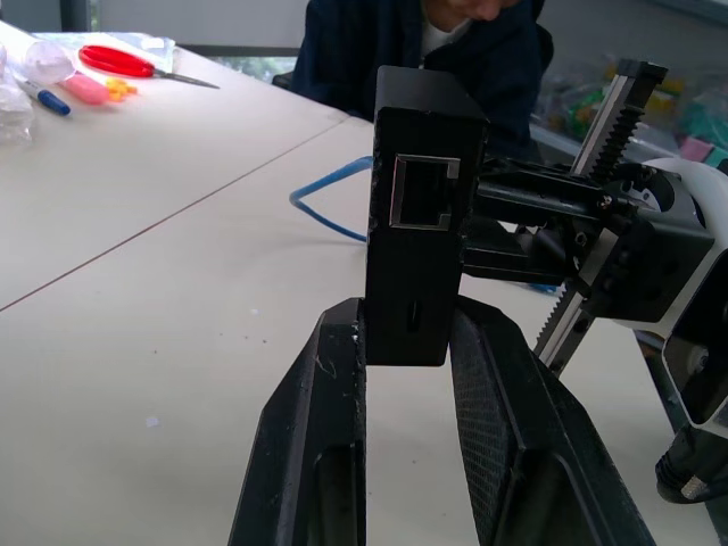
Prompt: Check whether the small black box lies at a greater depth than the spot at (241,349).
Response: Nope.

